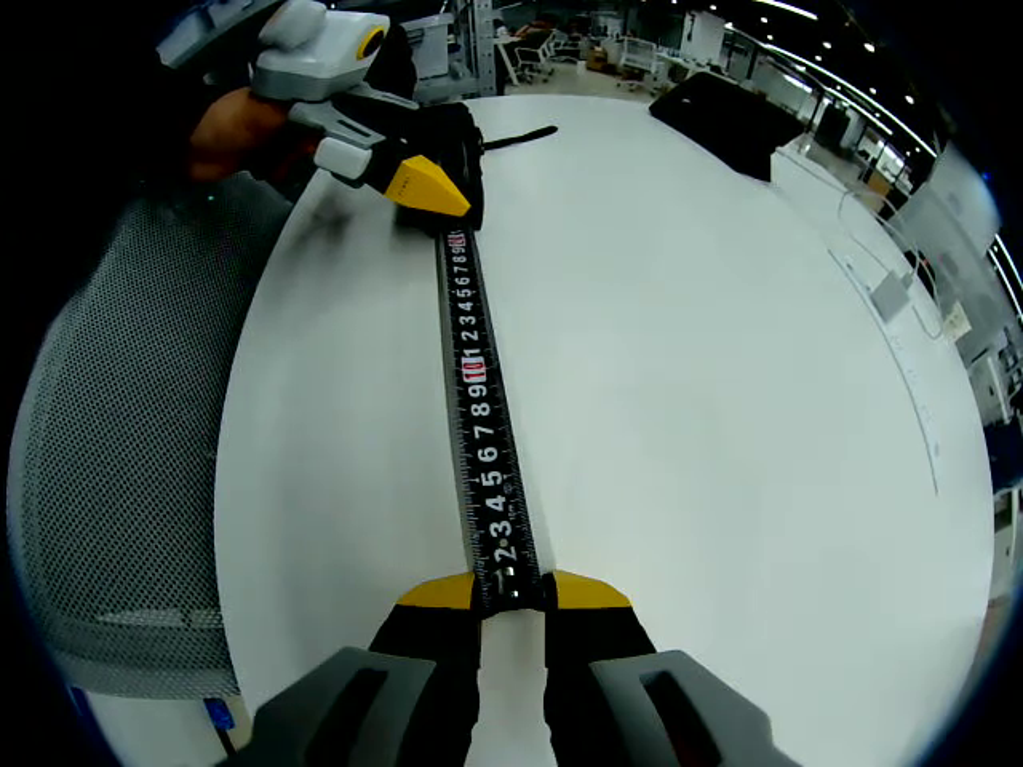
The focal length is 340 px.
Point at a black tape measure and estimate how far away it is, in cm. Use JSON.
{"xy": [491, 499], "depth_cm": 11.5}
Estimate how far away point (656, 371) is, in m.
0.157
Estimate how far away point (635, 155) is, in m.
0.248
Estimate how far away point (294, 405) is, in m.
0.156
